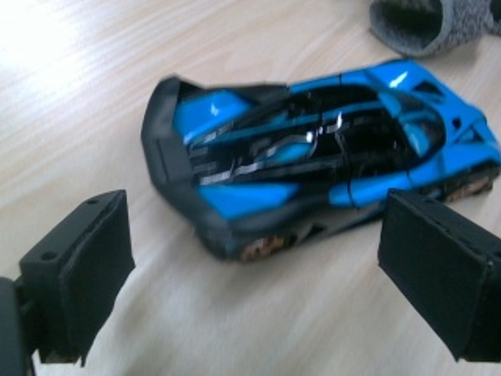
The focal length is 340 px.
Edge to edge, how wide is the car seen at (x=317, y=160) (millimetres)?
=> About 62 mm
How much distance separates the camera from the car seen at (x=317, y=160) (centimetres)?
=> About 12 cm
